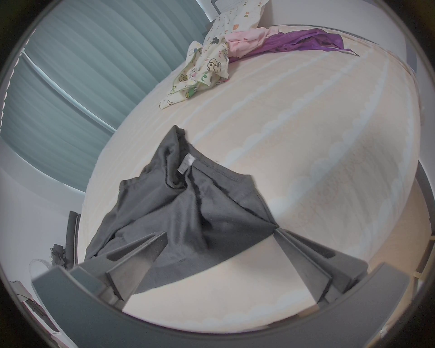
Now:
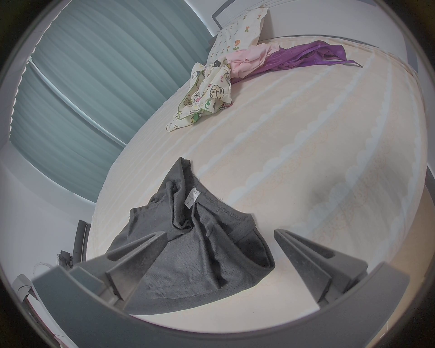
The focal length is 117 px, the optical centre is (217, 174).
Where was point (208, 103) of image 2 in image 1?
[205, 76]
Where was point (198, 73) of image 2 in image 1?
[195, 50]
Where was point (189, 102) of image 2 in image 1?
[185, 79]
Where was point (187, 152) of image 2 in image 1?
[181, 123]
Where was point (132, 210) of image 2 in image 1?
[122, 182]
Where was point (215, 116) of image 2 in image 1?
[211, 90]
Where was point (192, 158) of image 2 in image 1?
[187, 127]
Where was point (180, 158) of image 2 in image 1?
[174, 126]
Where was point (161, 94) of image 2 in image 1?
[155, 79]
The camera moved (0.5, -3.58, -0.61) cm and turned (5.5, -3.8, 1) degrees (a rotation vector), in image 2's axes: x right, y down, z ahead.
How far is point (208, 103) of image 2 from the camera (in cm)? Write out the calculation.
Same point in image 1: (205, 76)
Lens distortion: too large to triangulate
Depth by eye ≈ 23.8 cm
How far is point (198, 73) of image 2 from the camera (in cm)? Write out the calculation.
Same point in image 1: (195, 50)
Lens distortion: too large to triangulate
Depth by eye ≈ 28.5 cm
